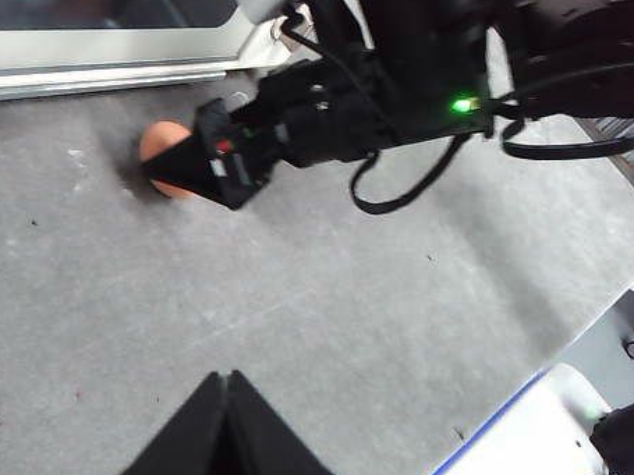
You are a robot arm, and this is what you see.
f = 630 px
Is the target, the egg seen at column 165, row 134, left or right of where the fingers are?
Left
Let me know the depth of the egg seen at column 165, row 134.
Approx. 44.1 cm
